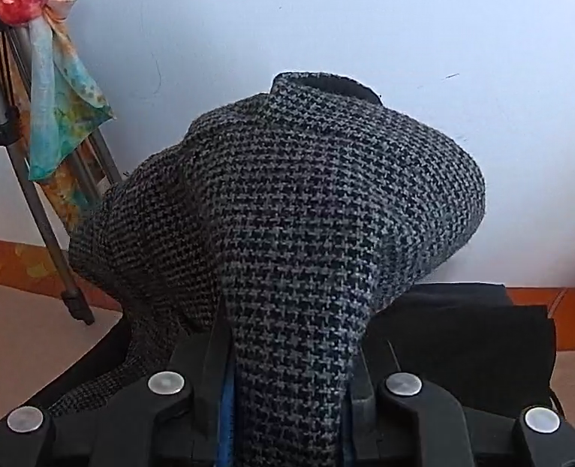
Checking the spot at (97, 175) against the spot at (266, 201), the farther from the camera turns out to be the spot at (97, 175).
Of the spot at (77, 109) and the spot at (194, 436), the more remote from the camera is the spot at (77, 109).
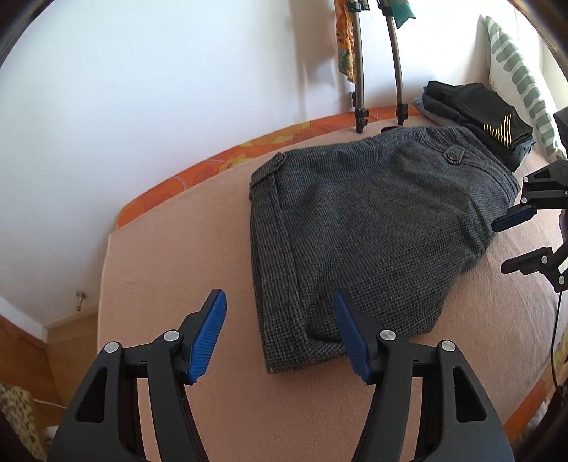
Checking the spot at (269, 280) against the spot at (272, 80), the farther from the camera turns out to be the spot at (272, 80).
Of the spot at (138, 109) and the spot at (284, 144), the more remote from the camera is the spot at (284, 144).
